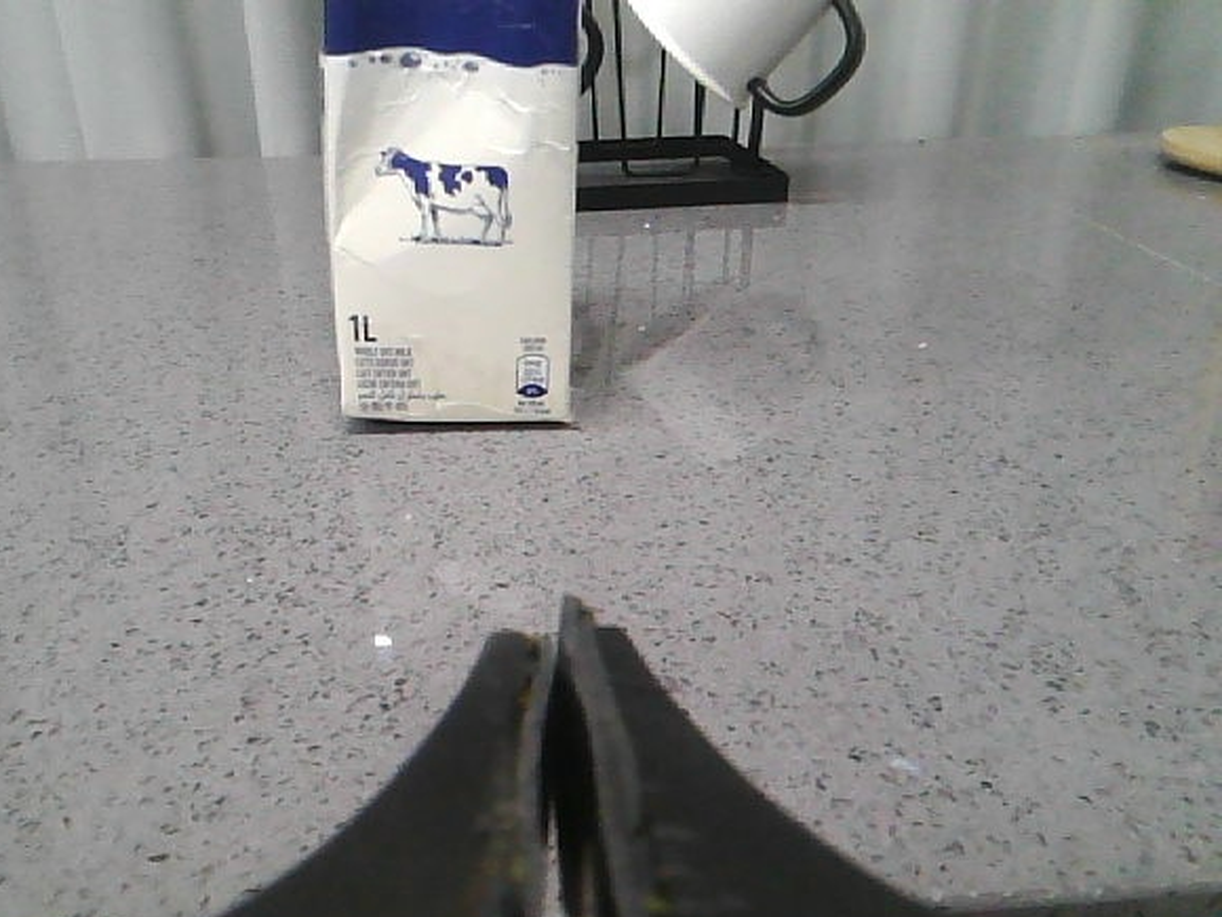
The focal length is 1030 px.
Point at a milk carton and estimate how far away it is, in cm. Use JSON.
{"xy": [447, 93], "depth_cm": 28.7}
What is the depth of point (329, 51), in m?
0.280
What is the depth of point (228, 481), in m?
0.303
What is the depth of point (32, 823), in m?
0.189
